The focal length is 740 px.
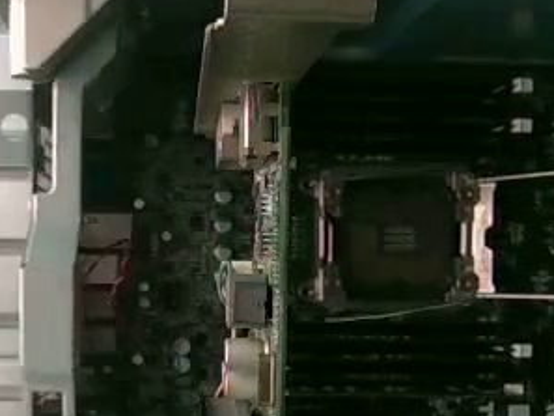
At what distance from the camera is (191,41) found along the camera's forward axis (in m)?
0.362

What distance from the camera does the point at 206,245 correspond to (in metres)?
0.382

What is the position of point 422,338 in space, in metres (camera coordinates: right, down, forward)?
(0.076, 0.069, 0.390)

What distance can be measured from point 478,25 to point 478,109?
60 mm

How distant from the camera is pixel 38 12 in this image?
0.236m

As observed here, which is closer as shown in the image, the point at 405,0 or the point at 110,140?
the point at 405,0

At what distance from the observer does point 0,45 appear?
1.304 feet

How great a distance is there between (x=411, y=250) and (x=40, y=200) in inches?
8.44

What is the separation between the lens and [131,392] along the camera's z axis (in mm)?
370

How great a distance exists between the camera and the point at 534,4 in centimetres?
32.9

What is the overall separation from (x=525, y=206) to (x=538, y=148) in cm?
3.1

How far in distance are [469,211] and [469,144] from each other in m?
0.036

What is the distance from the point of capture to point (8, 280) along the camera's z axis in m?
0.386

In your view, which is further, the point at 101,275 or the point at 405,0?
the point at 101,275

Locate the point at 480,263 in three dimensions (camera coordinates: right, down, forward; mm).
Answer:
(104, 30, 390)

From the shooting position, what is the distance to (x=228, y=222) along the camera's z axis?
378 mm

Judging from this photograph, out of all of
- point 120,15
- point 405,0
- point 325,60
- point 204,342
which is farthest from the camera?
point 325,60

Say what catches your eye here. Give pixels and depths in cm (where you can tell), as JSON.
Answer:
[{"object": "motherboard", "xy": [448, 403], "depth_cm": 39.2}, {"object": "gpu", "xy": [241, 403]}]
